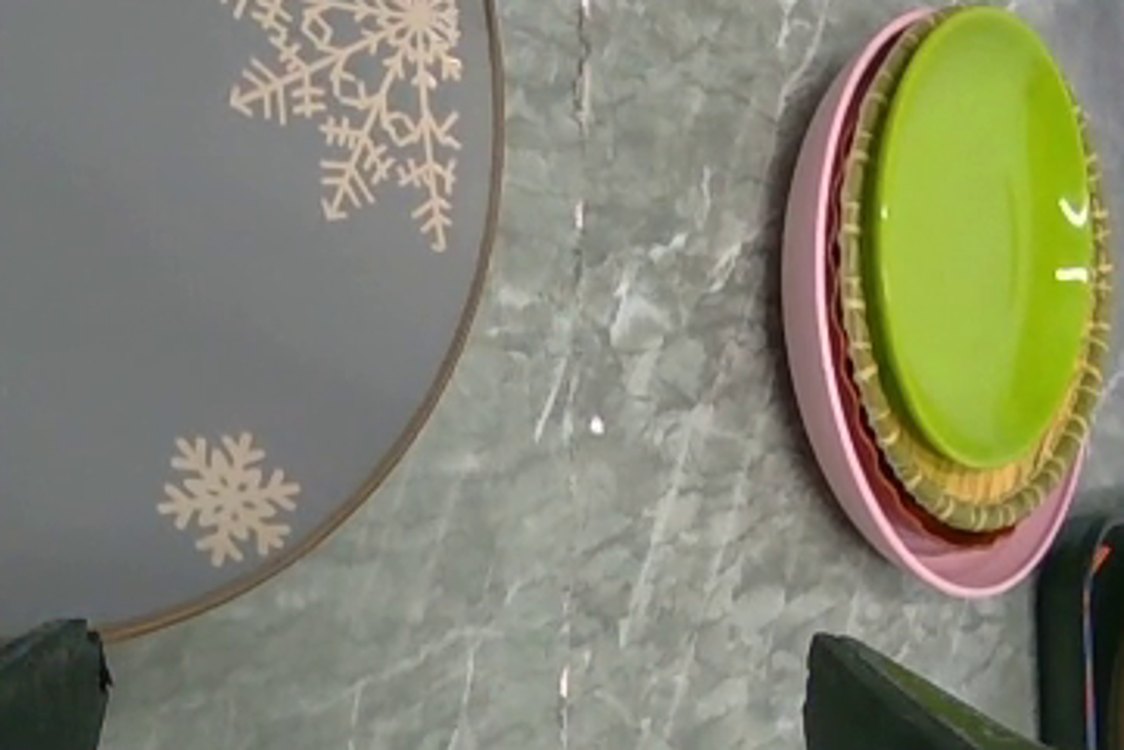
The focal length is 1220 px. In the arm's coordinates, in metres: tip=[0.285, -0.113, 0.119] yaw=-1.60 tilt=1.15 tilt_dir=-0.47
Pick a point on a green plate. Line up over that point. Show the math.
Green plate: pixel (979, 222)
Where the gripper would land: (192, 644)
Gap right in the image ≈ 0.296 m
Gap up in the image ≈ 0.142 m
Image right, in the arm's axes = (cos(yaw), sin(yaw)) = (cos(-1.60), sin(-1.60)) = (-0.029, -1.000)
Image up, in the arm's axes = (-sin(yaw), cos(yaw)) = (1.000, -0.029)
Move = gap right * image right + gap up * image up = 0.296 * (-0.029, -1.000) + 0.142 * (1.000, -0.029) = (0.133, -0.300) m
New position = tip + move = (0.285, -0.113) + (0.133, -0.300) = (0.418, -0.413) m
Length of the move = sqrt(0.133^2 + (-0.300)^2) = 0.328 m
Lined up already (within 0.02 m)? 0.328 >= 0.02, so no
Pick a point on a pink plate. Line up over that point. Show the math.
Pink plate: pixel (991, 567)
Where the gripper would land: (192, 644)
Gap right in the image ≈ 0.321 m
Gap up in the image ≈ 0.024 m
Image right, in the arm's axes = (cos(yaw), sin(yaw)) = (cos(-1.60), sin(-1.60)) = (-0.029, -1.000)
Image up, in the arm's axes = (-sin(yaw), cos(yaw)) = (1.000, -0.029)
Move = gap right * image right + gap up * image up = 0.321 * (-0.029, -1.000) + 0.024 * (1.000, -0.029) = (0.015, -0.322) m
New position = tip + move = (0.285, -0.113) + (0.015, -0.322) = (0.300, -0.435) m
Length of the move = sqrt(0.015^2 + (-0.322)^2) = 0.322 m
Lined up already (within 0.02 m)? 0.322 >= 0.02, so no
